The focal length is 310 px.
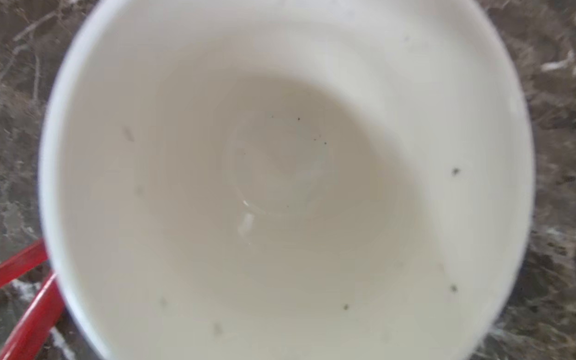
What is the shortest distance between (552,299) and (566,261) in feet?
0.056

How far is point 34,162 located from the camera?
221 mm

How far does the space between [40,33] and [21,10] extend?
0.033 meters

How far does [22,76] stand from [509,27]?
325mm

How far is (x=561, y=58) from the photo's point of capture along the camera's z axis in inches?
5.66

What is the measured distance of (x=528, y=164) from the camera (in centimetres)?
5.4

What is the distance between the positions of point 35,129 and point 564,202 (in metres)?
0.322

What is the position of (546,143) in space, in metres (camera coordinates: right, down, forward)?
(0.122, -0.016, 0.142)

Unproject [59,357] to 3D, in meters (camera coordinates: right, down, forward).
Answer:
(-0.138, 0.100, 0.195)

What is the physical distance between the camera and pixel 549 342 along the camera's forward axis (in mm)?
133

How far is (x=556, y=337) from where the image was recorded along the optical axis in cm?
13.3

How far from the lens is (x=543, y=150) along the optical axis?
14.2cm

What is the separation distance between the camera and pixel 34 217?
0.704ft

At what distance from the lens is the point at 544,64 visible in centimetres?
14.5

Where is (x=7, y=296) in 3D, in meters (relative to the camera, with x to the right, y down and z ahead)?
(-0.184, 0.071, 0.212)

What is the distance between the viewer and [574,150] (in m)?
0.138
